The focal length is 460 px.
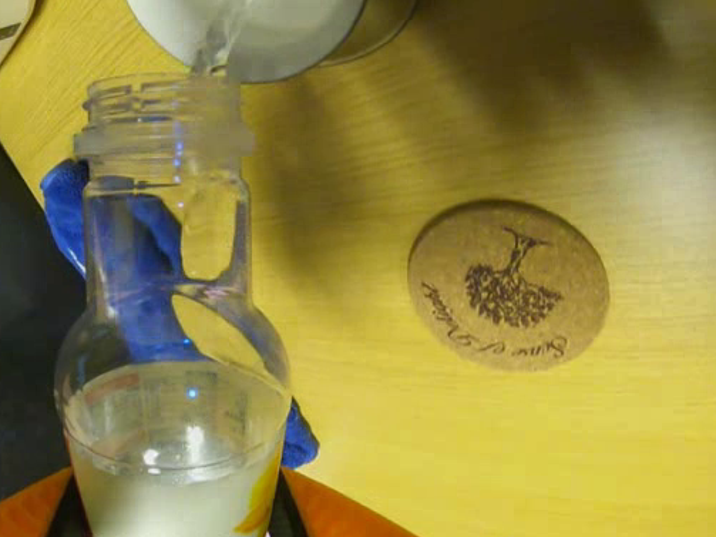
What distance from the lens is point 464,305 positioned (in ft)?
0.656

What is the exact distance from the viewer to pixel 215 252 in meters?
0.090

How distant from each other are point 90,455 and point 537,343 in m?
0.180

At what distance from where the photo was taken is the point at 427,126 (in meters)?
0.165

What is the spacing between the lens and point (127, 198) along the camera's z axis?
3.12 inches

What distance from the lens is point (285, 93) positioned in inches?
7.23

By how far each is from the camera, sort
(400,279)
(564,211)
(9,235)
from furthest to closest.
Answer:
(9,235), (400,279), (564,211)

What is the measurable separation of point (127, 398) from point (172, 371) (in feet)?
0.040

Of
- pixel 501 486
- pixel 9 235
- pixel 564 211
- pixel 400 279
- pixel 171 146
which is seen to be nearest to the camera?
pixel 171 146

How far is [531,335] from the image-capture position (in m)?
0.191

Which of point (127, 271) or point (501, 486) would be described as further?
point (501, 486)

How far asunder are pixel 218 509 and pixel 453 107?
0.523ft

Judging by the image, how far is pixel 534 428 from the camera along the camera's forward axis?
0.741 feet

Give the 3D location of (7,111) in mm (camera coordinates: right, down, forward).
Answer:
(-289, -168, 290)

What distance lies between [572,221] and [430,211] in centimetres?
6.1

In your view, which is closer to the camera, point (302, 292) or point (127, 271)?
point (127, 271)

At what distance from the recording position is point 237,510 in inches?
3.79

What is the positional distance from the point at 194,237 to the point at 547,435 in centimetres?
22.6

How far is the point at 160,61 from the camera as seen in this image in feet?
0.658

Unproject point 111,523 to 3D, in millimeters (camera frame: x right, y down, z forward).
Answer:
(-56, 76, 87)

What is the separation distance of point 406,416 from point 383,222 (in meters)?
0.144

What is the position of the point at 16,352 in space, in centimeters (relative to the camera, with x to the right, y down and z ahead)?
(-32.2, 9.4, 34.1)

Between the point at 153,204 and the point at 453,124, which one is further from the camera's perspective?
the point at 453,124
